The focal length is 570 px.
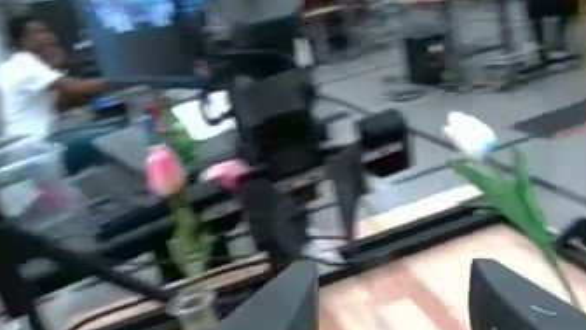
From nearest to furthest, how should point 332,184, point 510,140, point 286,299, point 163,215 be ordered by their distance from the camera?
point 286,299 < point 332,184 < point 163,215 < point 510,140

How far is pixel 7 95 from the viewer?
341.4 cm

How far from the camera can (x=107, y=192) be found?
1.255 meters

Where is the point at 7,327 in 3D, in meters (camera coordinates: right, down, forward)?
(-0.377, 0.216, 0.767)

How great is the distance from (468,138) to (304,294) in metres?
0.393

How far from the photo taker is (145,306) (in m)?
0.921

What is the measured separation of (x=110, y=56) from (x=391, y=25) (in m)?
5.162

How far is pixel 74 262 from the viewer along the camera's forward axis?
2.529ft

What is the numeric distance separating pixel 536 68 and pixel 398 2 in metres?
1.619

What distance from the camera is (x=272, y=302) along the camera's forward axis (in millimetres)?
82

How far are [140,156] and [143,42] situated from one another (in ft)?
0.870

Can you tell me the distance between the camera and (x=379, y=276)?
34.02 inches

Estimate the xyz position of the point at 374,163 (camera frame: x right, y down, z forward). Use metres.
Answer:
(0.068, -0.001, 0.464)

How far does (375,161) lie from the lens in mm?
462

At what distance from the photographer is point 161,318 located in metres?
0.868

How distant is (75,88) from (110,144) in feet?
6.903

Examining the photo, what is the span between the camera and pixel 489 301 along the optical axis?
8.8cm

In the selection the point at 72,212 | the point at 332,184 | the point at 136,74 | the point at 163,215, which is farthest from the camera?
the point at 136,74

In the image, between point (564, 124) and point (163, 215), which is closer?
point (163, 215)

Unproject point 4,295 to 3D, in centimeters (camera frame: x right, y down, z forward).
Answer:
(-37.2, 17.0, 75.0)

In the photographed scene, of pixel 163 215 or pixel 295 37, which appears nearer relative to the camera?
pixel 295 37

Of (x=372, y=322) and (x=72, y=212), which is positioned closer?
(x=372, y=322)

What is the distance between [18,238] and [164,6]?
64.1 cm
